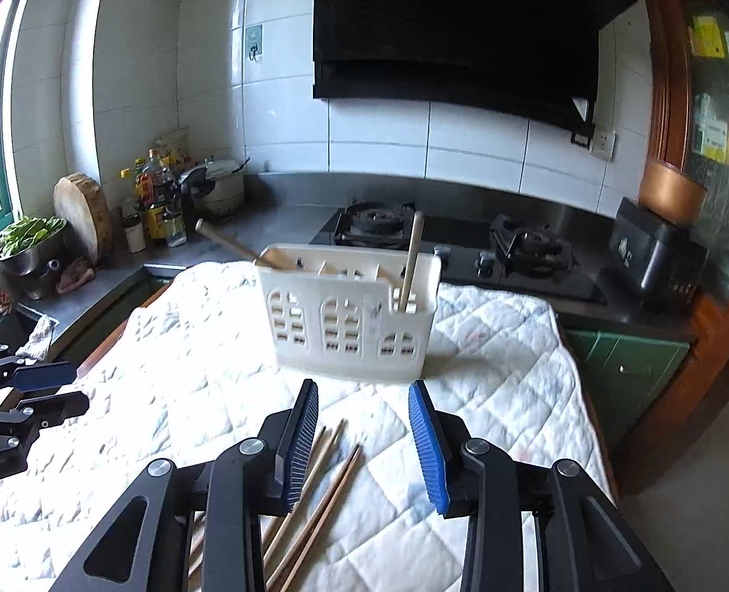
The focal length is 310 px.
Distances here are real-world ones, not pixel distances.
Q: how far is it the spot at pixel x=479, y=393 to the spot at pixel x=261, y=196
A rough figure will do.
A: ~102 centimeters
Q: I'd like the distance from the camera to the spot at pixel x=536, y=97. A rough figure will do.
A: It's 70 centimeters away.
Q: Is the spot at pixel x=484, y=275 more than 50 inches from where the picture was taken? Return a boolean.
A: False
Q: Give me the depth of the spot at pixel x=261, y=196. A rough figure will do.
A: Around 108 centimeters.
